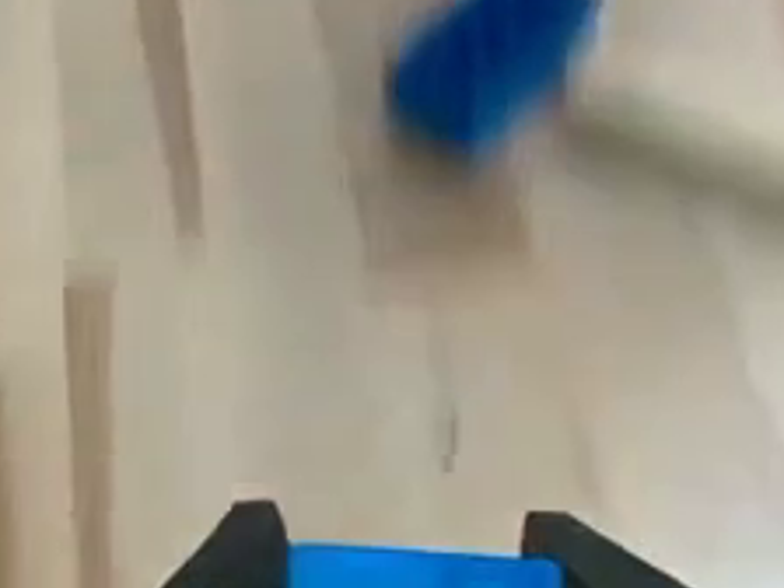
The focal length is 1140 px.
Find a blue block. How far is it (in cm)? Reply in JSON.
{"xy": [491, 54], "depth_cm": 32.3}
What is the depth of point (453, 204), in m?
0.325
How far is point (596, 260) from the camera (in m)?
0.309
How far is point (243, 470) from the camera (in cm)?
29.7
